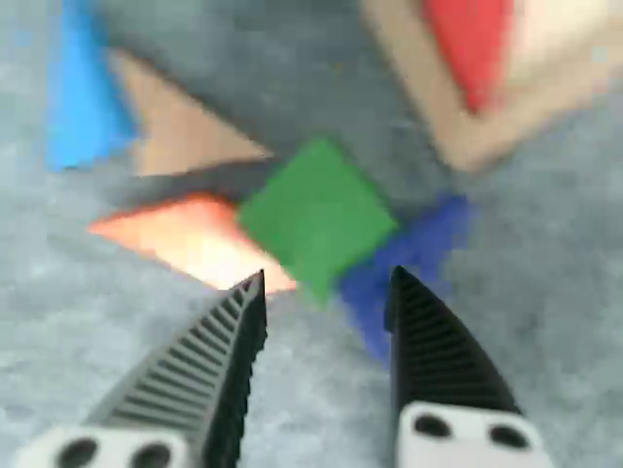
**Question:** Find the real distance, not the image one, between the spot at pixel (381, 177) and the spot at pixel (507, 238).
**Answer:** 47 mm

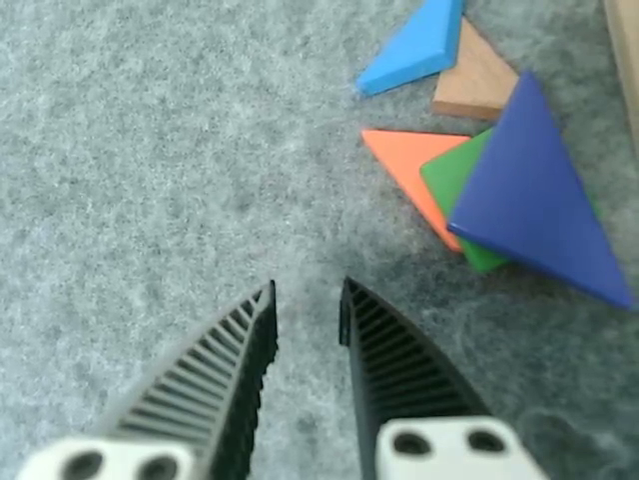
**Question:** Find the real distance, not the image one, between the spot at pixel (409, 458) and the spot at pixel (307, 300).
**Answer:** 94 mm

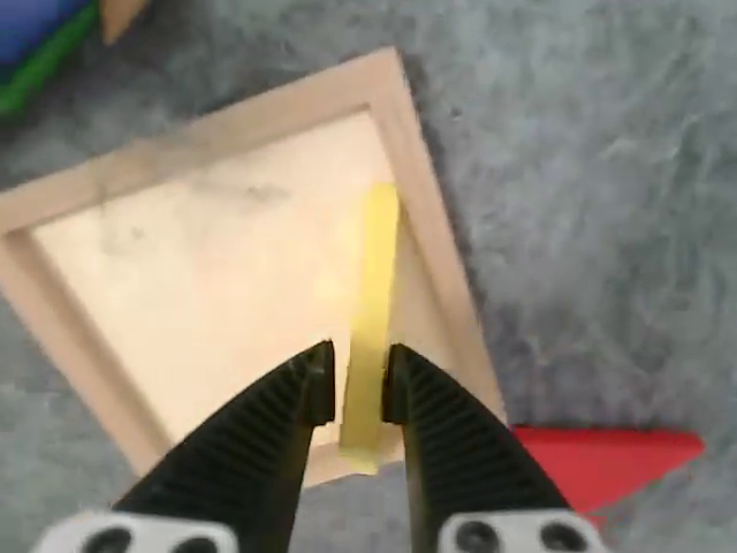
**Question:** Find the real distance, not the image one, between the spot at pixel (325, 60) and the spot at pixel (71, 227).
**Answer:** 83 mm

